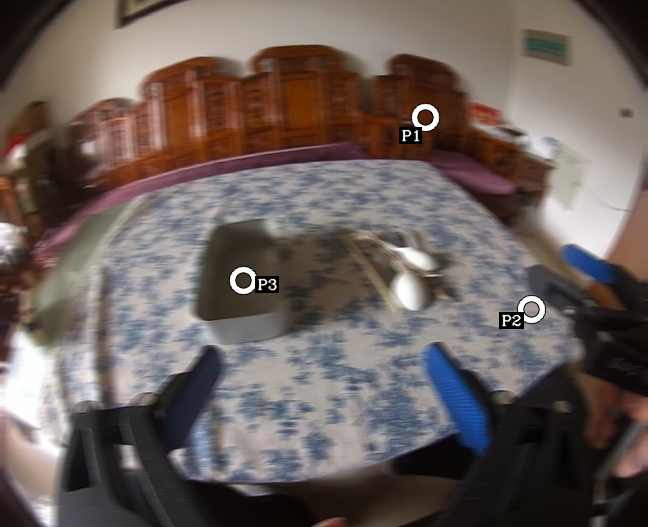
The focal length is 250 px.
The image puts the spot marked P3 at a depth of 15 inches.
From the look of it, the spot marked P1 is 50 inches from the camera.
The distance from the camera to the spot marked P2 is 13 inches.
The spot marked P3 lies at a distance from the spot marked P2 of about 20 inches.
